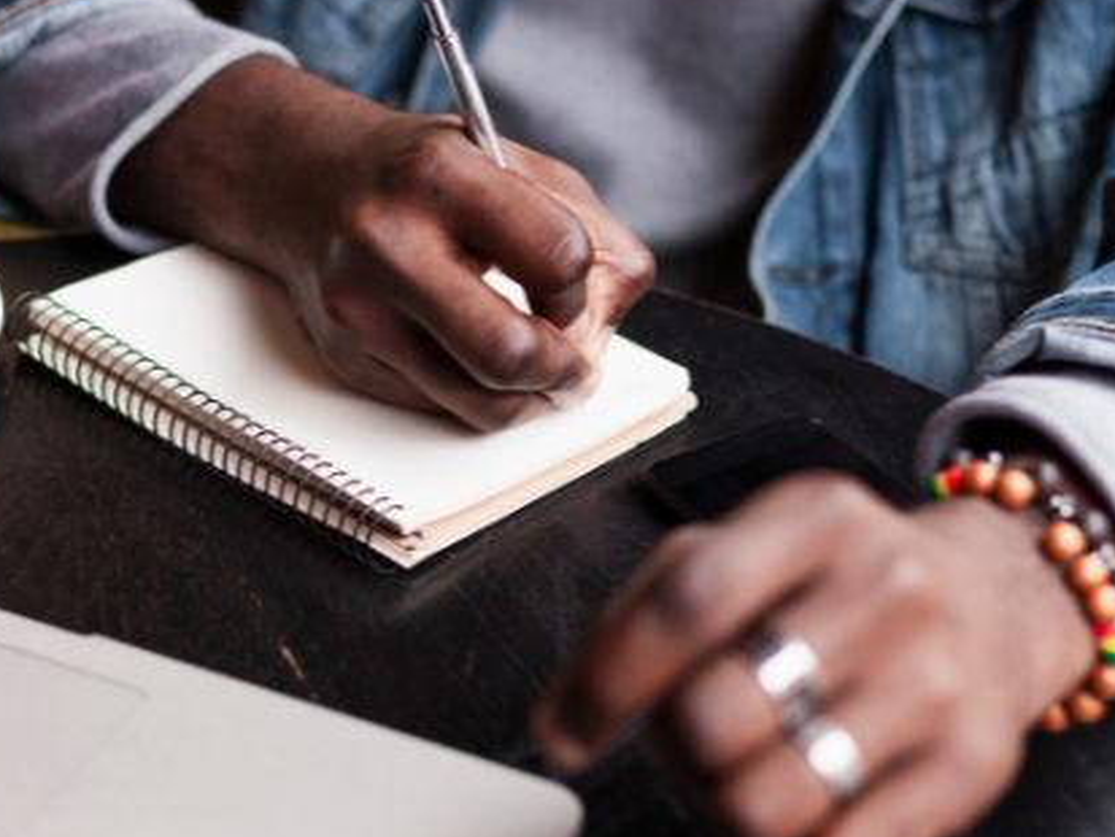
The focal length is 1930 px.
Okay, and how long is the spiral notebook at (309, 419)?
Somewhere around 21 cm.
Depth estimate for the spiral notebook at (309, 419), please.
62 cm from the camera.
